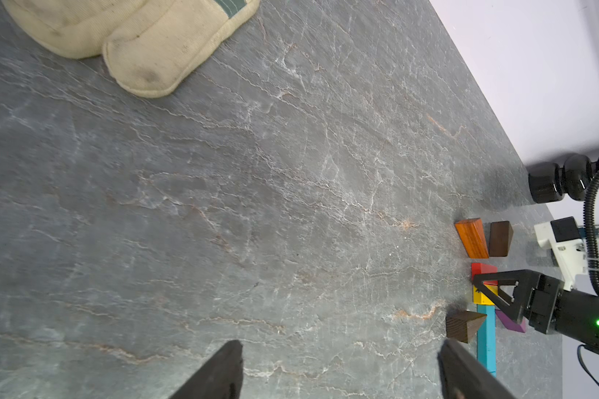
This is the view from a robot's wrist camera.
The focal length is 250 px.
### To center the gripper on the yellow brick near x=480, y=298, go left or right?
right

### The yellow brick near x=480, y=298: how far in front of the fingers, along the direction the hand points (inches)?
8.7 inches

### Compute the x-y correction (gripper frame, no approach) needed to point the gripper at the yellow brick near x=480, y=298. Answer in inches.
8.7 inches right, 7.5 inches down

